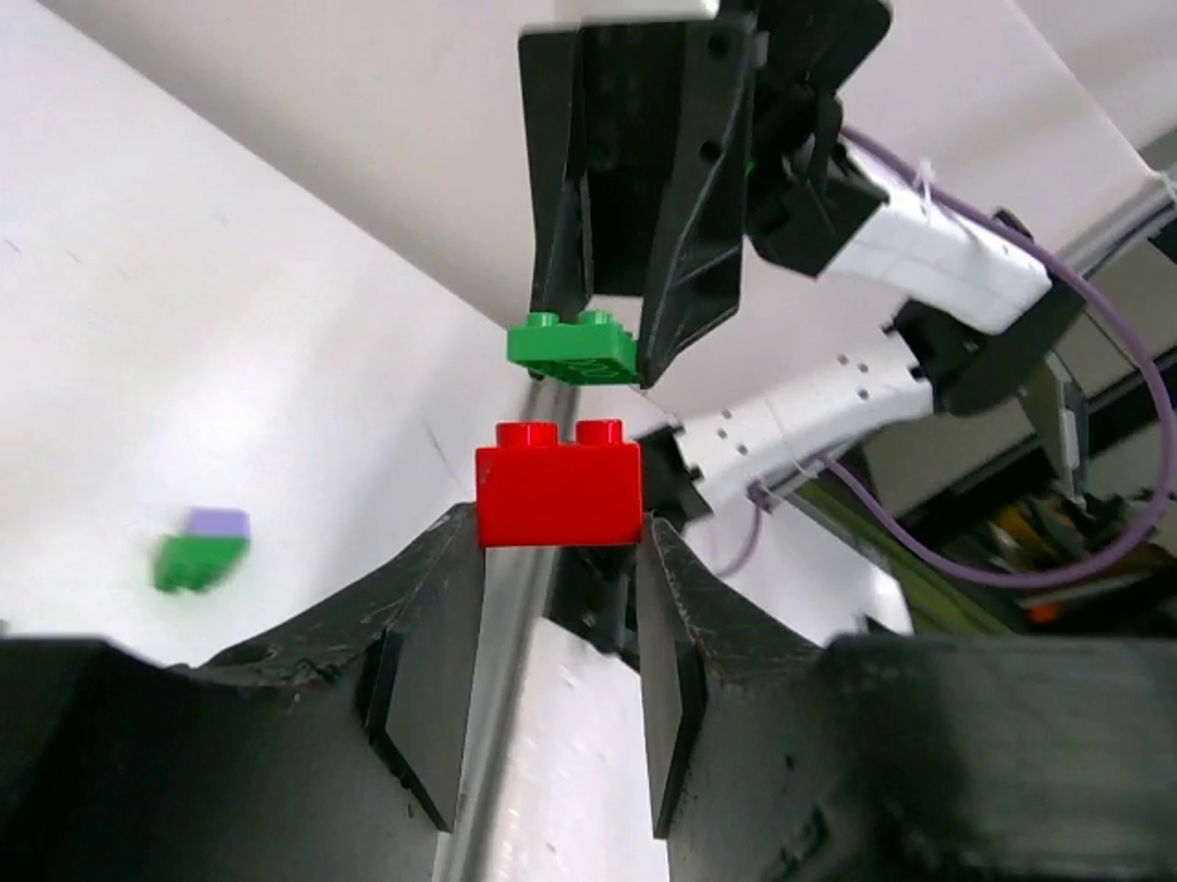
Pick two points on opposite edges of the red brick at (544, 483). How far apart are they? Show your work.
Real size ≈ 3.1 cm
Endpoints: (477, 485), (643, 482)
Apparent size = √((643 − 477)² + (485 − 482)²) = 166 px
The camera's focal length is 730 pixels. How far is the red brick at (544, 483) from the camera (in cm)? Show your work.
Depth = focal length × real size / apparent size = 730 × 3.1 / 166 = 13.6 cm
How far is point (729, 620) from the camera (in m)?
0.088
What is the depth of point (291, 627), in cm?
8.6
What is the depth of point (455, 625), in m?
0.117
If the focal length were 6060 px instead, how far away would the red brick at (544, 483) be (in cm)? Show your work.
Depth = focal length × real size / apparent size = 6060 × 3.1 / 166 = 113.2 cm
